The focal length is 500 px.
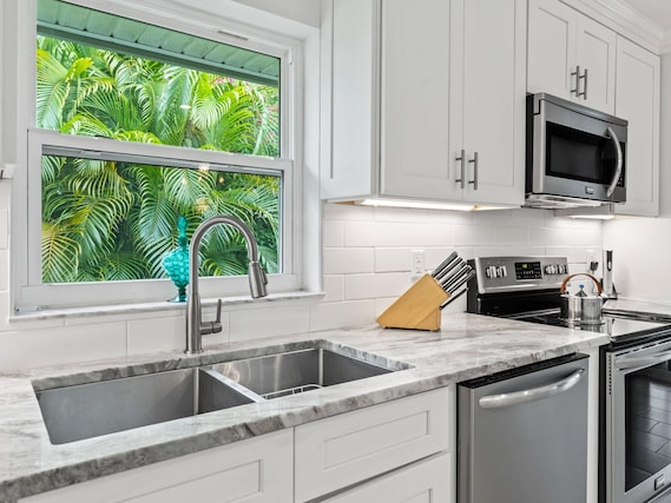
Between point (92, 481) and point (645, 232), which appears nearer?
point (92, 481)

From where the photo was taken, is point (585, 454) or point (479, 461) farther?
point (585, 454)

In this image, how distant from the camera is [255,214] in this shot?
1.88 metres

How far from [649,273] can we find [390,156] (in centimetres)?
207

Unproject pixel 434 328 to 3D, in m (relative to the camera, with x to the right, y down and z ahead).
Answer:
(0.36, 0.28, 1.84)

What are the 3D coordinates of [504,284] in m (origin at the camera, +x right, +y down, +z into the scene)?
(0.80, 0.16, 2.35)

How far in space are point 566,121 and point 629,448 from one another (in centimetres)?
132

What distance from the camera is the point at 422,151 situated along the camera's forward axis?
1728mm

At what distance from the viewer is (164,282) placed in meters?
1.65

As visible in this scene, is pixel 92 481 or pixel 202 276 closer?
pixel 92 481

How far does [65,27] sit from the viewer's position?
59.9 inches

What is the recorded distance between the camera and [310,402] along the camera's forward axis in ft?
3.55

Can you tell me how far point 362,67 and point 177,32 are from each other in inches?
25.1

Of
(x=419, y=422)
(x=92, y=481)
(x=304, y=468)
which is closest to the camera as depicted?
(x=92, y=481)

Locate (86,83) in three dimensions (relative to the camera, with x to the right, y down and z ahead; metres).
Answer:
(-0.75, -0.51, 1.55)

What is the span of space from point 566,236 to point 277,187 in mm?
1776

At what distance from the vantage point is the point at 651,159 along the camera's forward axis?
271 cm

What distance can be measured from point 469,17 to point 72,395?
1776mm

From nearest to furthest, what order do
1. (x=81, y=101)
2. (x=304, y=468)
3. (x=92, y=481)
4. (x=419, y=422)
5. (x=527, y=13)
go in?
(x=92, y=481)
(x=304, y=468)
(x=419, y=422)
(x=81, y=101)
(x=527, y=13)

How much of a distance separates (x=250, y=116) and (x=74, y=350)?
0.99 m

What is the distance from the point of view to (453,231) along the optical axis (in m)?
2.27

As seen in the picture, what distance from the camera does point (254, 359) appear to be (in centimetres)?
159

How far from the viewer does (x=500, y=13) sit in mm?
1941
